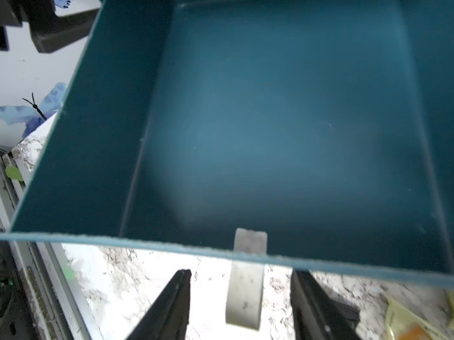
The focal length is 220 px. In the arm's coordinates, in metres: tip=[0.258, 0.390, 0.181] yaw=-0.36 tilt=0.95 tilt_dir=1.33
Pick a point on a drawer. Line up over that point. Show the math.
Drawer: at (276, 119)
Going straight down, the gripper lands at: (236, 284)
Error right in the picture ≈ 0.025 m
Error up in the picture ≈ 0.087 m
Picture right, in the arm's axes = (cos(yaw), sin(yaw)) = (cos(-0.36), sin(-0.36)) = (0.936, -0.352)
Picture up, in the arm's axes = (-sin(yaw), cos(yaw)) = (0.352, 0.936)
Move = error right × picture right + error up × picture up = 0.025 × (0.936, -0.352) + 0.087 × (0.352, 0.936) = (0.054, 0.073) m
New position = tip + move = (0.258, 0.390) + (0.054, 0.073) = (0.312, 0.463) m
Distance to move = √(0.054² + 0.073²) = 0.091 m
Lined up before moving (within 0.02 m)? 0.091 ≥ 0.02, so no
